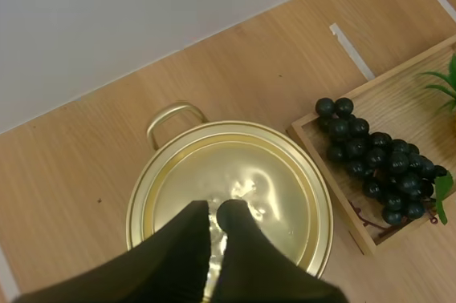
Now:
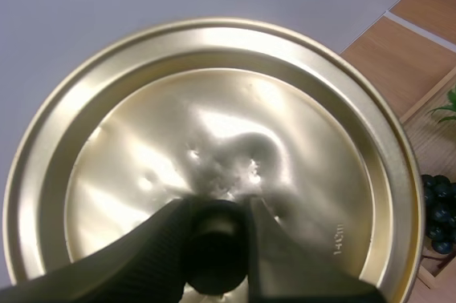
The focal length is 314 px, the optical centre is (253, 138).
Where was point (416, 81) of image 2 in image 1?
[409, 38]
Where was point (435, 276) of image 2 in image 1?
[377, 244]
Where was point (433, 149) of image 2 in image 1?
[407, 115]
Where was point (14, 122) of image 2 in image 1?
out of view
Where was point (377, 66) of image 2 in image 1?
[375, 8]
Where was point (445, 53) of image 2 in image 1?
[445, 18]
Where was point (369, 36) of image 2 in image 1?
out of view
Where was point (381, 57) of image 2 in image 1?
out of view
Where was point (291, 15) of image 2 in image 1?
out of view
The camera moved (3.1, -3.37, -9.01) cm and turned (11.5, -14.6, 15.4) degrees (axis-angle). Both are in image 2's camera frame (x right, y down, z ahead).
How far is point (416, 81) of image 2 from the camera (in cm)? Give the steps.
In image 1: (409, 38)
Lens distortion: small
Corrected for the turn = (409, 38) rotated by (-11.5, 14.6, -15.4) degrees = (481, 41)
Disparity in x = 481 - 416 = 65 px
Pixels from centre = 481 - 253 = 228 px
Depth = (focal length * move right - pixels from centre * move ahead) / disparity = (314 * 3.1 - 228 * (-9.01)) / 65 = (973.4 - (-2054.28)) / 65 = 3027.68 / 65 = 46.6 cm
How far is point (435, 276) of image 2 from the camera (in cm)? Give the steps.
In image 1: (377, 244)
Lens distortion: small
Corrected for the turn = (377, 244) rotated by (-11.5, 14.6, -15.4) degrees = (542, 285)
Disparity in x = 542 - 435 = 107 px
Pixels from centre = 542 - 253 = 289 px
Depth = (focal length * move right - pixels from centre * move ahead) / disparity = (314 * 3.1 - 289 * (-9.01)) / 107 = (973.4 - (-2603.89)) / 107 = 3577.29 / 107 = 33.4 cm
